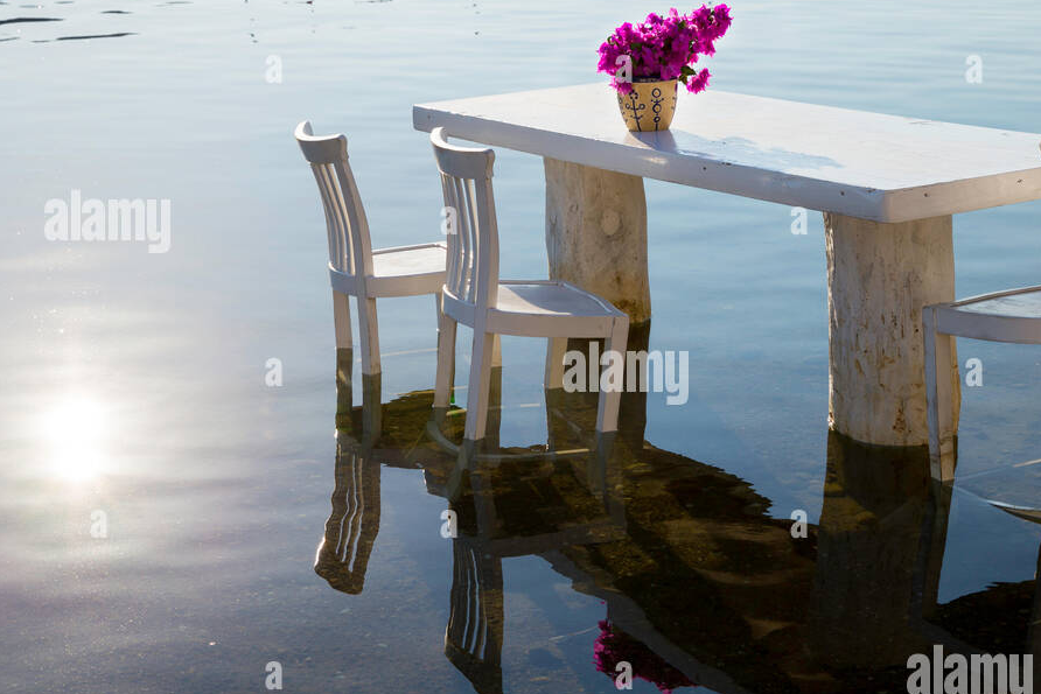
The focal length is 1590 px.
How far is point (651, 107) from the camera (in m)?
5.387
